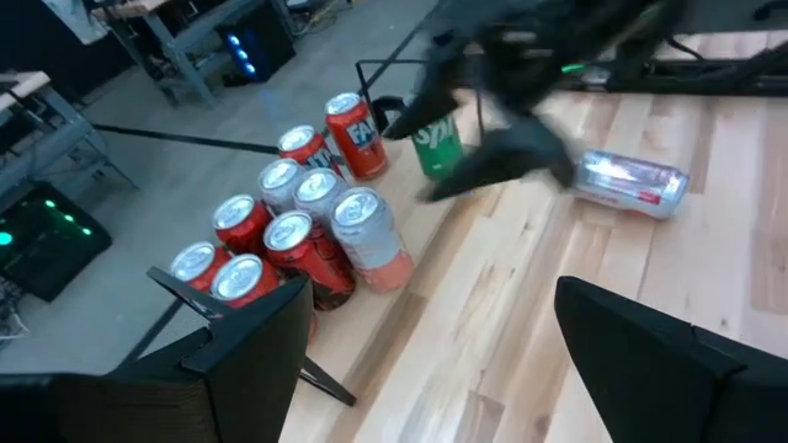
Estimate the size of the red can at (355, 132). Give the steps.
Real span: about 13.0 cm
Edge pixels: (339, 96), (374, 176)
Span in the image = sqrt((374 - 339)^2 + (176 - 96)^2) = 87 px
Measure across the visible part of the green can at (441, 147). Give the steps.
Real span: about 6.1 cm
Edge pixels: (417, 156), (459, 141)
Span in the image = sqrt((459 - 417)^2 + (156 - 141)^2) = 45 px
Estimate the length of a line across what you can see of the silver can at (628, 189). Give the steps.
Real span: about 6.3 cm
Edge pixels: (624, 209), (636, 159)
Span in the image = sqrt((636 - 624)^2 + (209 - 159)^2) = 51 px
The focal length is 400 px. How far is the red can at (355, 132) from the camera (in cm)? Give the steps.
Depth = focal length * real span / span in the image = 400 * 13.0 / 87 = 59.8 cm
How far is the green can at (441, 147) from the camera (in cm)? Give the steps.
Depth = focal length * real span / span in the image = 400 * 6.1 / 45 = 54.2 cm
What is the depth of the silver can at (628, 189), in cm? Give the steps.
Depth = focal length * real span / span in the image = 400 * 6.3 / 51 = 49.4 cm
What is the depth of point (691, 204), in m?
0.494
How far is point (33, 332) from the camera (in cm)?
201.0
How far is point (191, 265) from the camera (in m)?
0.429
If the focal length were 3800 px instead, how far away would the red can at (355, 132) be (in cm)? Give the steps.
Depth = focal length * real span / span in the image = 3800 * 13.0 / 87 = 567.8 cm
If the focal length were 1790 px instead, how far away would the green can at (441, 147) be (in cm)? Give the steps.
Depth = focal length * real span / span in the image = 1790 * 6.1 / 45 = 242.6 cm
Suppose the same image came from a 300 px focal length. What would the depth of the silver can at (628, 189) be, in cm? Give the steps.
Depth = focal length * real span / span in the image = 300 * 6.3 / 51 = 37.1 cm
